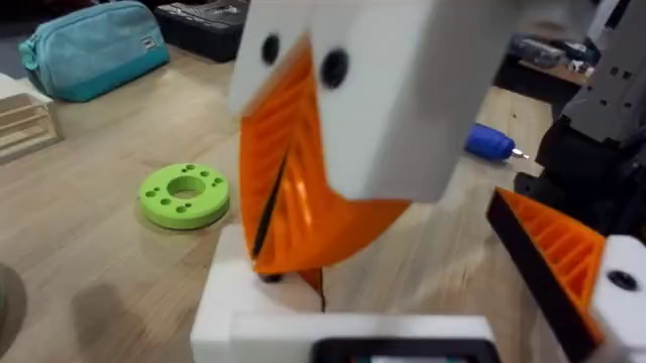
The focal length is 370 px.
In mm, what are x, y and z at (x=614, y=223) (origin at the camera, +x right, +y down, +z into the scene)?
(290, 38, 362)

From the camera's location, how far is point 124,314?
0.944 feet

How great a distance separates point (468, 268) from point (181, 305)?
0.286 meters

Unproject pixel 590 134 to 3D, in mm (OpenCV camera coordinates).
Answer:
(251, -47, 340)

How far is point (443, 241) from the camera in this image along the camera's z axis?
417 millimetres

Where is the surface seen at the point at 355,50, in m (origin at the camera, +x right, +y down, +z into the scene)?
(0.010, -0.036, 0.098)

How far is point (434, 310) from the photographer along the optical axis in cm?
34.2

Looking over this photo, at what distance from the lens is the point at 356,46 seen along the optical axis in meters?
0.098

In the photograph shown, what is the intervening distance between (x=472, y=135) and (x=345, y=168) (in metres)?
0.523

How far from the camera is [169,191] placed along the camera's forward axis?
1.268 feet

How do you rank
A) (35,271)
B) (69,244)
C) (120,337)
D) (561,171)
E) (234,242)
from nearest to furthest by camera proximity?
(234,242)
(120,337)
(35,271)
(69,244)
(561,171)

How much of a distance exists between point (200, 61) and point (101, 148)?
316mm

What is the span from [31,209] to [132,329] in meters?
0.175

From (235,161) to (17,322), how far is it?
0.862 feet

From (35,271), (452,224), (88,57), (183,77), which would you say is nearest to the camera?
(35,271)

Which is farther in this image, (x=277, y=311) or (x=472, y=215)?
(x=472, y=215)

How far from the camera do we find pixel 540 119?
754 mm

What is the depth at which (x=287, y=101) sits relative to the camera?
148mm

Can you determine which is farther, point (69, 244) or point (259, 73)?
point (69, 244)

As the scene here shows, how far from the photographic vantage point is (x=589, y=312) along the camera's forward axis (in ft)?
0.498

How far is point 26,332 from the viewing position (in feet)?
0.869

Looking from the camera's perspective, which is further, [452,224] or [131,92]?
[131,92]

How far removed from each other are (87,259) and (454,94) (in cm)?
33.8
